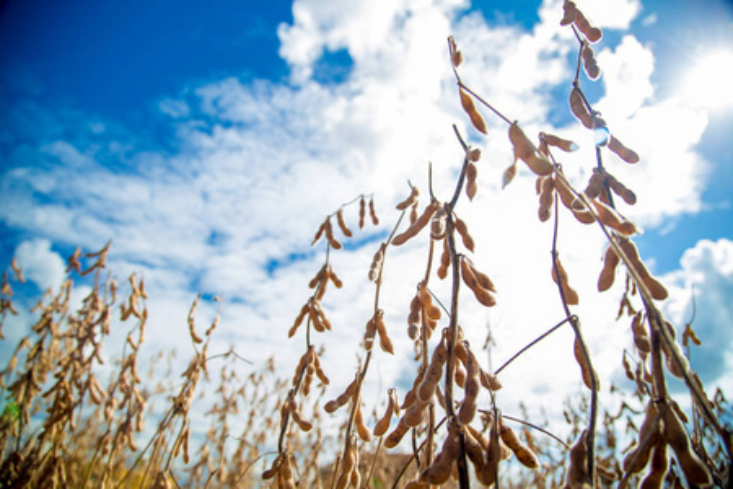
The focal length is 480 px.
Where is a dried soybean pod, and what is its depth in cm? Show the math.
Position in the image: (469, 390)
Opposite edges: (466, 422), (473, 354)
Size in the image = √((473 - 466)² + (422 - 354)²) = 68 px
Actual size ≈ 4.5 cm
Depth = focal length · actual size / size in the image = 480 · 4.5 / 68 = 31.8 cm
